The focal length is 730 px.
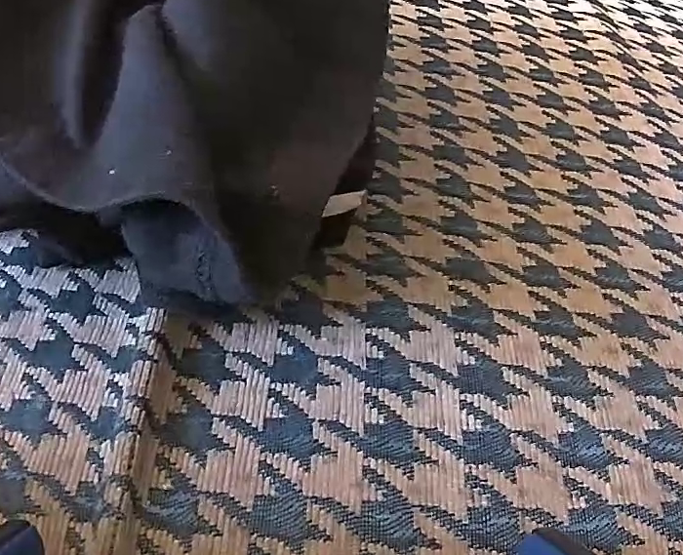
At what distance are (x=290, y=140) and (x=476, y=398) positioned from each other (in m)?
0.08

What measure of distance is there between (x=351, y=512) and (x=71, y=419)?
0.07 metres

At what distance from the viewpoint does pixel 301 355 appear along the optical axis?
0.19 m

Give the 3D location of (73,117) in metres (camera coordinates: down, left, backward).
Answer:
(-0.043, 0.069, -0.178)

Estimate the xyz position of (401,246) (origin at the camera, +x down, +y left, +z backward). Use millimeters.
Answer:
(-10, -19, -225)

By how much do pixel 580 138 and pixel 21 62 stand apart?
0.687 ft

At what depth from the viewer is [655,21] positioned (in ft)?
1.23

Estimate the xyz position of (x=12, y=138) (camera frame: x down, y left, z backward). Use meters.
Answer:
(-0.038, 0.084, -0.173)

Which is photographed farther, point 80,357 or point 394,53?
point 394,53

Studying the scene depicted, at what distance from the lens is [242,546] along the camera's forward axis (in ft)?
0.48

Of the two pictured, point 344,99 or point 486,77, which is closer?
point 344,99

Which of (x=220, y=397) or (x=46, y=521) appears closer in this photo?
(x=46, y=521)

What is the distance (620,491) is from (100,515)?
121mm

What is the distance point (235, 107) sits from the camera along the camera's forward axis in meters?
0.17

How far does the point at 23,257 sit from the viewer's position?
21.9 cm

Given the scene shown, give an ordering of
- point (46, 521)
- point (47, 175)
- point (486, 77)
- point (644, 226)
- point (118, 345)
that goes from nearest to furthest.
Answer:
point (46, 521) < point (47, 175) < point (118, 345) < point (644, 226) < point (486, 77)

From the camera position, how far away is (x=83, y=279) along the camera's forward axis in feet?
0.69

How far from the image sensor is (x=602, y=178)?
10.29 inches

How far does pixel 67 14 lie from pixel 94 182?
0.203 feet

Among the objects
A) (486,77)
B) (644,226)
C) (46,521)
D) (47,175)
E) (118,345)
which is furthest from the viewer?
(486,77)

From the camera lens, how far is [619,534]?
151mm

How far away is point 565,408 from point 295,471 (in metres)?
0.07

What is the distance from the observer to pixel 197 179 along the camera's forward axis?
0.14 metres
